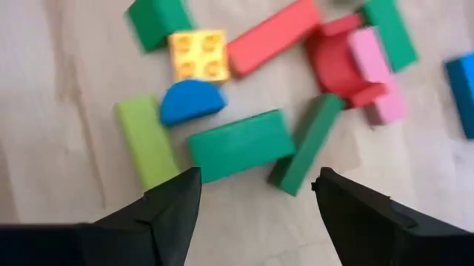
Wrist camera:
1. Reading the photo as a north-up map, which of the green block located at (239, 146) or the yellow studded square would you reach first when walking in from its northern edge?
the yellow studded square
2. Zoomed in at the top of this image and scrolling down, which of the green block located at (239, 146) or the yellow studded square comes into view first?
the yellow studded square
